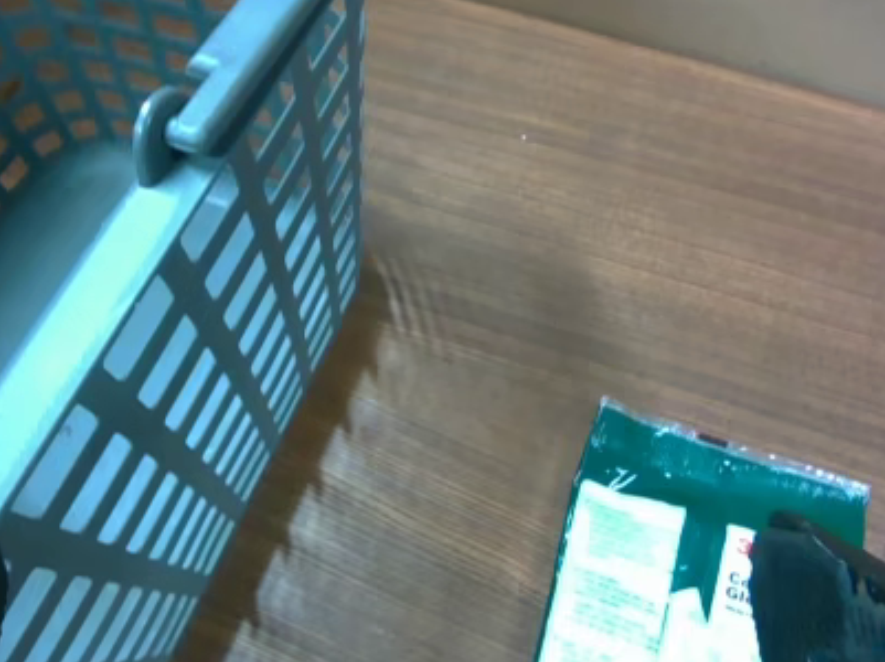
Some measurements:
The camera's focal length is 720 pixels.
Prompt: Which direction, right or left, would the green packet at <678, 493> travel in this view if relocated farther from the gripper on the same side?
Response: right

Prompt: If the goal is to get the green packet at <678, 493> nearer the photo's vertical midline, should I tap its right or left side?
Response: right

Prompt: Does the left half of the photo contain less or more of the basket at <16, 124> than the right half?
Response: more

